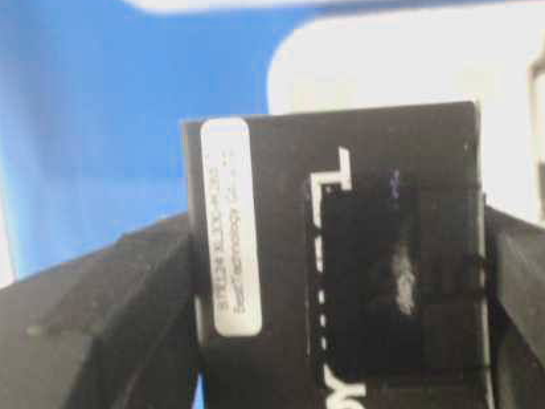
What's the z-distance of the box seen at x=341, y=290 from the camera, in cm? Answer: 13.2
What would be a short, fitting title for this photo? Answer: Black box with white label
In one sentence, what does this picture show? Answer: A close-up of a black box-like object with a narrow white label sits between dark gripper fingers against a blurred blue and white background.
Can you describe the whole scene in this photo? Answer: A black box-shaped object with a white printed label and partly visible white lettering fills the lower middle of the view, with dark gripper parts on either side of it. Behind it is a blurry background of blue and white areas.
